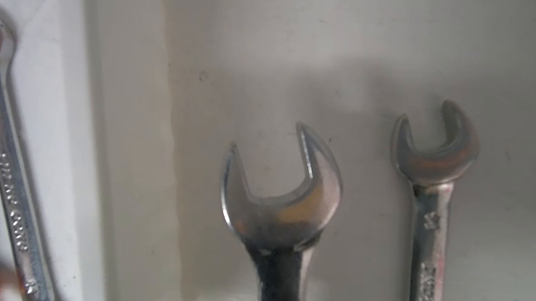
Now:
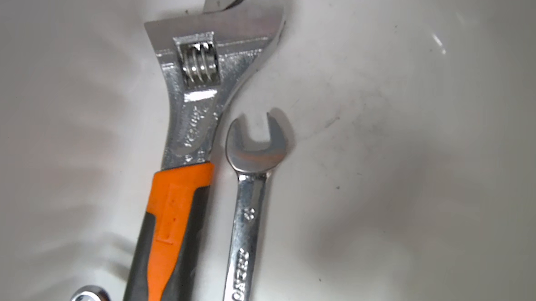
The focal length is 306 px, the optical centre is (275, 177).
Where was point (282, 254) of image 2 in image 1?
[50, 145]
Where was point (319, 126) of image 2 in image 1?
[36, 1]
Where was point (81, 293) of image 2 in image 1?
out of view
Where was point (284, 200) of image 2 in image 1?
[31, 91]
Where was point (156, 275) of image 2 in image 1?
out of view
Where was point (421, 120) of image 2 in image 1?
out of view
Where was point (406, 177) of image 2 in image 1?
[137, 14]
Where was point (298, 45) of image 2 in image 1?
out of view
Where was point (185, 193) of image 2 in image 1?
out of view
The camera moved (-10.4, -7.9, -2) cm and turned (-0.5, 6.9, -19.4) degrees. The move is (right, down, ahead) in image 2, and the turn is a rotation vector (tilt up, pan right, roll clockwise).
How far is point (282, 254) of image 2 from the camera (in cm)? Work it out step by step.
Match in image 1: (50, 145)
Lens distortion: small
Corrected for the turn = (50, 145) rotated by (0.5, -6.9, 19.4) degrees = (15, 52)
Parallax in x = 15 − 282 = -267 px
Pixels from centre = 15 − 275 = -260 px
Depth = (focal length × move right − pixels from centre × move ahead) / parallax = (306 × (-10.4) − (-260) × (-2)) / (-267) = (-3182.4 − 520) / (-267) = -3702.4 / (-267) = 13.9 cm
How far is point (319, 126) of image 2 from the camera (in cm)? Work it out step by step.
Match in image 1: (36, 1)
Lens distortion: small, but non-square pixels can throw off triangulation
Depth ≈ 13.4 cm
